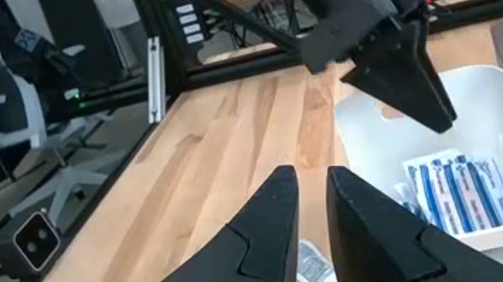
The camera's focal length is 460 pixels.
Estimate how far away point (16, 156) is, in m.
3.079
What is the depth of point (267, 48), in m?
0.846
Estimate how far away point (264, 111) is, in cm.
64.1
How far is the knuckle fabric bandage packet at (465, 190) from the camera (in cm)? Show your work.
Real span ≈ 6.2 cm
Edges: (419, 202), (502, 181)
Span in pixels = √((502 - 419)² + (202 - 181)²) = 86 px
Distance = focal length × real span / span in pixels = 460 × 6.2 / 86 = 33.2 cm
